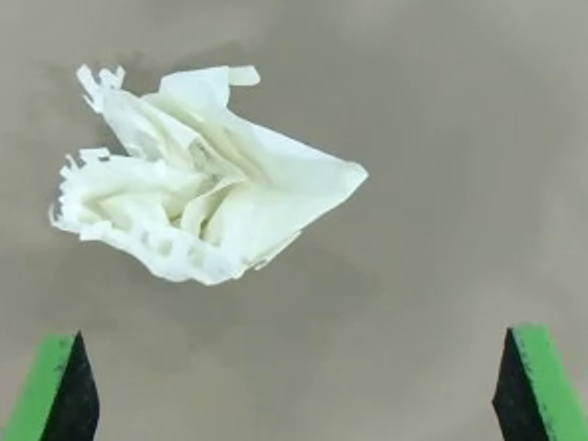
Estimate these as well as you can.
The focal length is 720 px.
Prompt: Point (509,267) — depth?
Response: 0.23 m

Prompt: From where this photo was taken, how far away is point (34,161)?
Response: 0.22 m

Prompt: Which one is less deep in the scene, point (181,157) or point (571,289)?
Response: Point (181,157)

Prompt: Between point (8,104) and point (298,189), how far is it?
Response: 0.10 m

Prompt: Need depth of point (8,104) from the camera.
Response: 0.21 m

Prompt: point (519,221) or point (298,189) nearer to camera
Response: Point (298,189)

